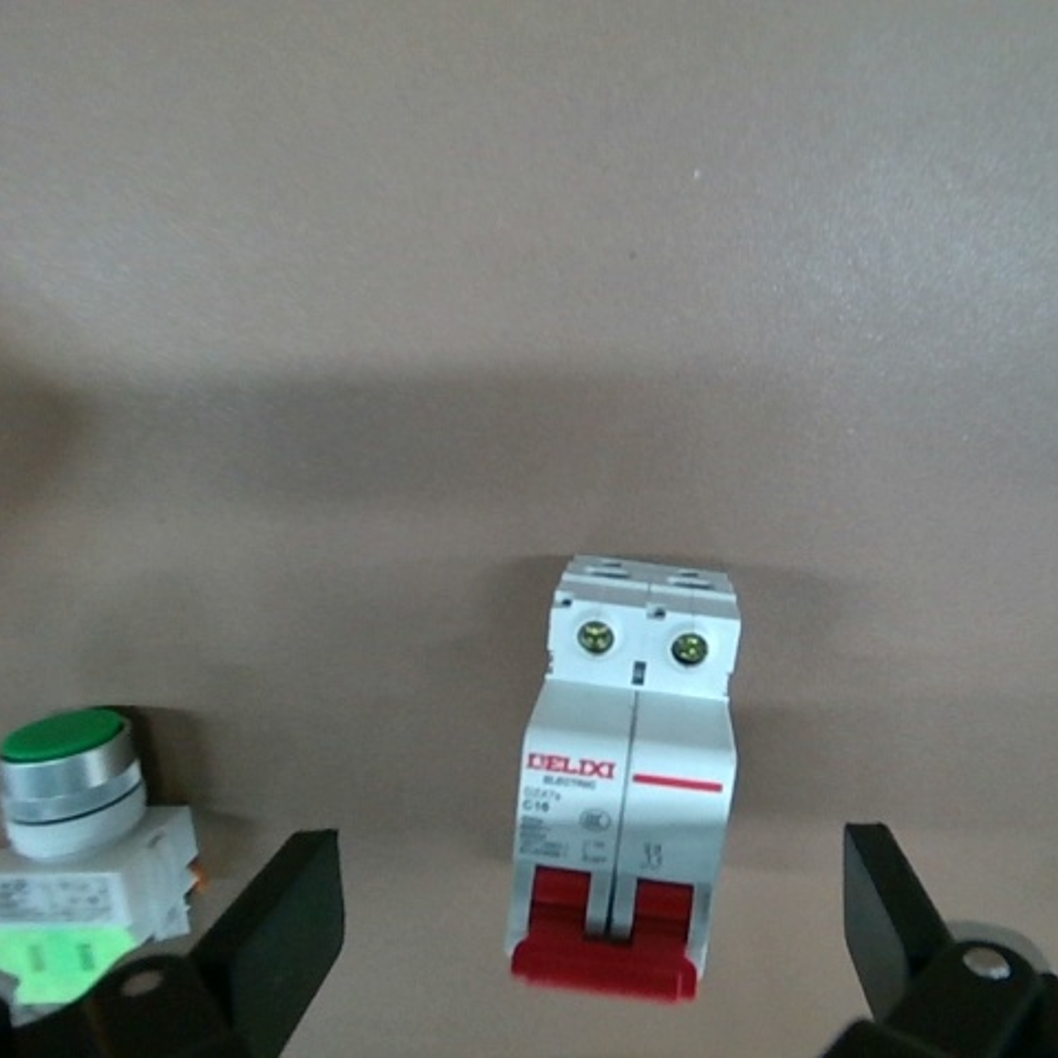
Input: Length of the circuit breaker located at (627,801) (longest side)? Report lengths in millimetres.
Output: 86 mm
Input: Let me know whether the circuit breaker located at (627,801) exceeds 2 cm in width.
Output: yes
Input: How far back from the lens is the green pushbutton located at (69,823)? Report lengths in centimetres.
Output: 19.4 cm
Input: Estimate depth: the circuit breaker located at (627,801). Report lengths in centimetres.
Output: 14.5 cm
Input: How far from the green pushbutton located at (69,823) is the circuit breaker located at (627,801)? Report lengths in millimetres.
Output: 140 mm
